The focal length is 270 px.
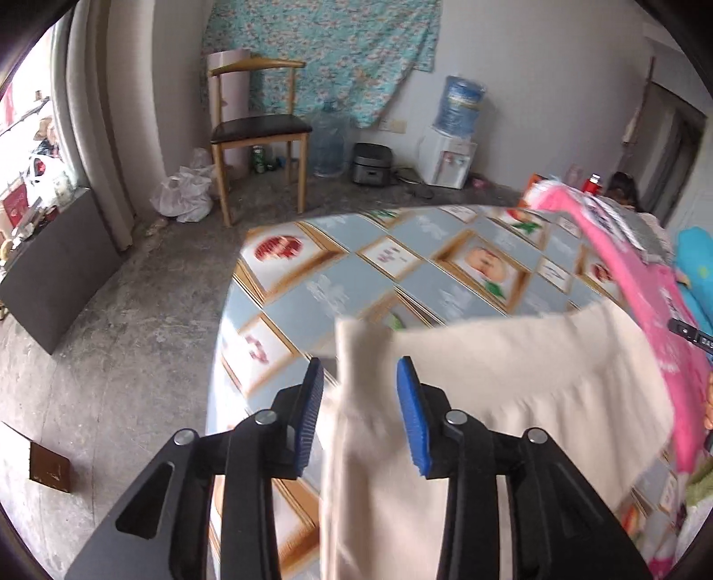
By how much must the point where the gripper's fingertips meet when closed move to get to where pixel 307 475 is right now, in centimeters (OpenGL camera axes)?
(-3.7, -9.7, -4.4)

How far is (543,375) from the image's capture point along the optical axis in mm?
212

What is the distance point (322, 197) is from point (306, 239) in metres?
1.095

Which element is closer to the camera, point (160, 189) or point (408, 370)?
point (408, 370)

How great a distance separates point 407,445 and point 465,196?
1766 mm

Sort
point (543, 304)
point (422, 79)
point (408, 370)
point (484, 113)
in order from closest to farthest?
point (408, 370), point (543, 304), point (422, 79), point (484, 113)

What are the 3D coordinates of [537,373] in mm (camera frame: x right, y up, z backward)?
(173, -70, -215)

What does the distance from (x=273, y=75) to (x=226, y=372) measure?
1.649m

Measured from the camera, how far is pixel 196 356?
0.702 metres

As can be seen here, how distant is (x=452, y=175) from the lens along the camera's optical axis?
5.189 feet

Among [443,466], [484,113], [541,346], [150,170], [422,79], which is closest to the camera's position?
[443,466]

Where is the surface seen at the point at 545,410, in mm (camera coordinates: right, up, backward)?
(165, -96, -184)

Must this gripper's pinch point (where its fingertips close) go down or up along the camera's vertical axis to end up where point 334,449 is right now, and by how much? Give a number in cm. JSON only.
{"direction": "down", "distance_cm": 6.7}

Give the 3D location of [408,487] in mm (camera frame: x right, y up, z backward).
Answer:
(35, -126, -151)

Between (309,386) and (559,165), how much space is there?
105.91 inches

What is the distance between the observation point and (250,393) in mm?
218

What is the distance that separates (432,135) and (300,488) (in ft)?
6.010

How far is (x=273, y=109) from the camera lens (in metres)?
1.286

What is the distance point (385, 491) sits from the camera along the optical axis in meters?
0.150

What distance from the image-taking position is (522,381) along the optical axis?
0.210m

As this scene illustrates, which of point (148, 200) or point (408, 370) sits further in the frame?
point (148, 200)

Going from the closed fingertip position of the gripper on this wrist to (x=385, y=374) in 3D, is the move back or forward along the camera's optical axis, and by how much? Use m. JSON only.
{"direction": "forward", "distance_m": 0.079}

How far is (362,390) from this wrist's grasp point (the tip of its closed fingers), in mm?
68

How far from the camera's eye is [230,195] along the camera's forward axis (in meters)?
1.275

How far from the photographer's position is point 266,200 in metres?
1.271

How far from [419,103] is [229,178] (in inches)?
49.81

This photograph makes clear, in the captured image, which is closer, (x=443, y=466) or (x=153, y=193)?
(x=443, y=466)
